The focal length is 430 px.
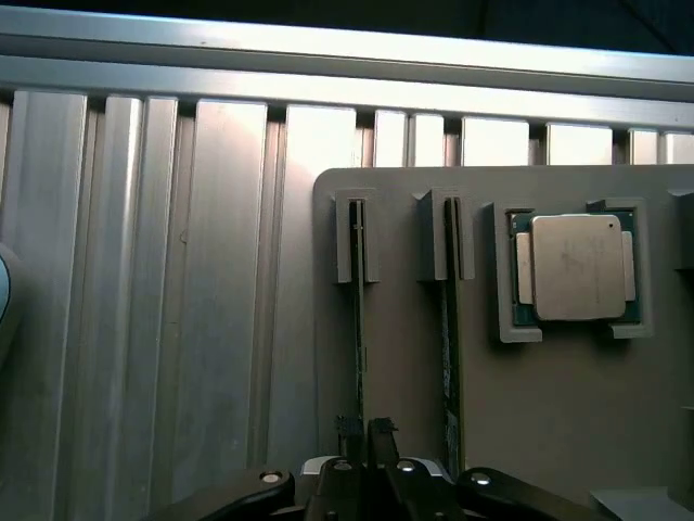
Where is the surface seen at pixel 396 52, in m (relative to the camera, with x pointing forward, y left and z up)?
(0.196, -0.023, 0.098)

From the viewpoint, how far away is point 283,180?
19.0 cm

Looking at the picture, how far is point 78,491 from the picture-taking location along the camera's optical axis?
179 mm

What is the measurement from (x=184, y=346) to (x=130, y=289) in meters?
0.035

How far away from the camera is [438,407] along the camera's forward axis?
179 millimetres

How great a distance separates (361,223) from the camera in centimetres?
16.1

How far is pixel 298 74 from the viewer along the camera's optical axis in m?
0.195

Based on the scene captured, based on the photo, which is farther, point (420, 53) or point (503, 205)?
point (420, 53)

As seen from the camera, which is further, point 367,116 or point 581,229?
point 367,116

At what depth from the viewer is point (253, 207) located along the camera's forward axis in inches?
7.46

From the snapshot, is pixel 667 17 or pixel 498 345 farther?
pixel 667 17

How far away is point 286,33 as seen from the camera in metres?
0.194

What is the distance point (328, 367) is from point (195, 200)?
0.093 meters

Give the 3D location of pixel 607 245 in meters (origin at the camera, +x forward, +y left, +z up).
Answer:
(0.172, -0.106, 0.008)

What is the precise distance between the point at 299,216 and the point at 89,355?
0.109 m

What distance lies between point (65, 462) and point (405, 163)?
19.6 centimetres

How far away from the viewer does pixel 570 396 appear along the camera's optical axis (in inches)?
7.16

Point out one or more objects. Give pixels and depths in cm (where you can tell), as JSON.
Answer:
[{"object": "ram", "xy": [359, 314]}, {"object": "CPU", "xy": [575, 266], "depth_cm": 17.1}, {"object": "grey holder", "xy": [401, 380], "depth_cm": 17.9}]
